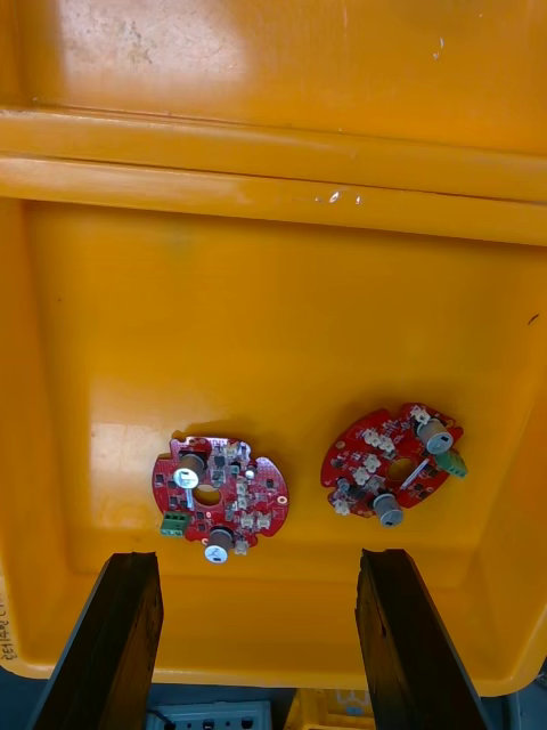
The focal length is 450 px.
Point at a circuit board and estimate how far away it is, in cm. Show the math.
Pixel: (245, 497)
Opposite edges: (153, 473), (288, 511)
Size in pixels = sqrt((288 - 153)**2 + (511 - 473)**2) = 140 px
True size ~ 9.1 cm
Distance = focal length * true size / size in pixels = 450 * 9.1 / 140 = 29.2 cm
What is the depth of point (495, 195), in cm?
16.8
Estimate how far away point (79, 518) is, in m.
0.313
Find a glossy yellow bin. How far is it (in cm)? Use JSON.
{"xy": [331, 213], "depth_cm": 16.9}
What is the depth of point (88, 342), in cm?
25.7
